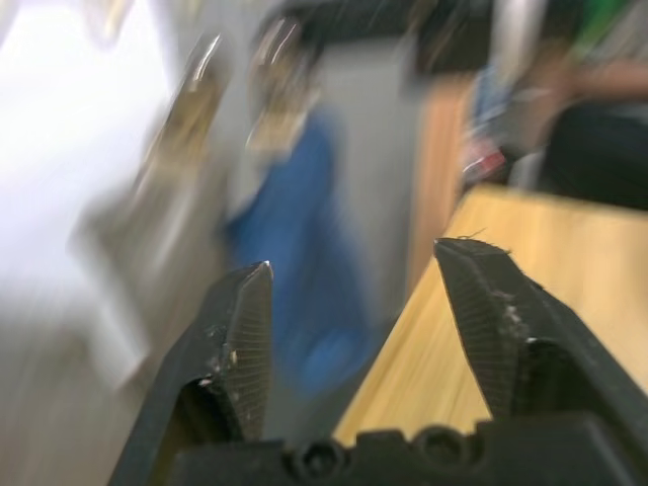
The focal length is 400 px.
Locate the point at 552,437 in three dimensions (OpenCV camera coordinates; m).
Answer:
(0.030, 0.027, 0.054)

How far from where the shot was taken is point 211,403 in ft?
0.21

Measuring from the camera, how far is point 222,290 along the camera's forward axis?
0.08 metres

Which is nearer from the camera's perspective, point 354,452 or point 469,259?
point 354,452

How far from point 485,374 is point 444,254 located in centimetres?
3.2

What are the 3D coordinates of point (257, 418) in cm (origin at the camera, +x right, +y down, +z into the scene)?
(-1.5, 3.5, 7.8)

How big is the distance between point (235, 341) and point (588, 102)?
1042 millimetres

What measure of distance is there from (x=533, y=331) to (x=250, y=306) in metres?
0.05

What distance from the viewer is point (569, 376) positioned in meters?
0.06

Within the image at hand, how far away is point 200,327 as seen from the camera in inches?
2.90

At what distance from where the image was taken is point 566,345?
6.4 cm

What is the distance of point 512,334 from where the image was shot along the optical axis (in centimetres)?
6.6

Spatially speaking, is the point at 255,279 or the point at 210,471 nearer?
the point at 210,471

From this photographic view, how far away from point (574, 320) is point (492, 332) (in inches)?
0.52

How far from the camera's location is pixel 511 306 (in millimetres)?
70

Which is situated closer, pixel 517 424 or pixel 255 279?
pixel 517 424

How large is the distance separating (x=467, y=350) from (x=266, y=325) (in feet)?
0.15

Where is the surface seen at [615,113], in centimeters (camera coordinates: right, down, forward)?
(61.2, -27.5, 87.4)

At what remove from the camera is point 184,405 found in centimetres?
6.3

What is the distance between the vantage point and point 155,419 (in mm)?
61

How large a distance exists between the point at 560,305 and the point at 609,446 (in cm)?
2.3
